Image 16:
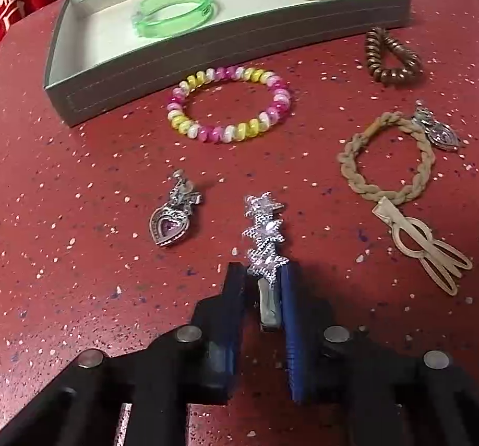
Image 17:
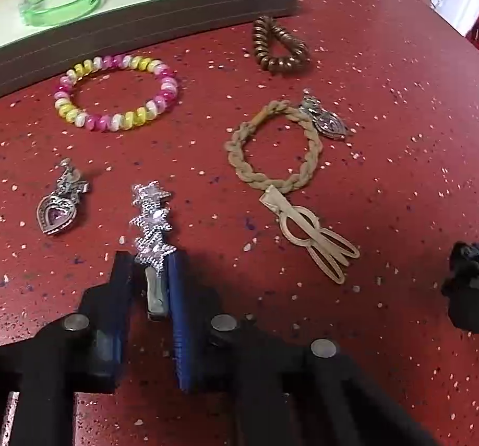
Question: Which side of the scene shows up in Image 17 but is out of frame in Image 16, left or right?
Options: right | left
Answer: right

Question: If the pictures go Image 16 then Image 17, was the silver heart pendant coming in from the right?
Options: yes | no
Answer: yes

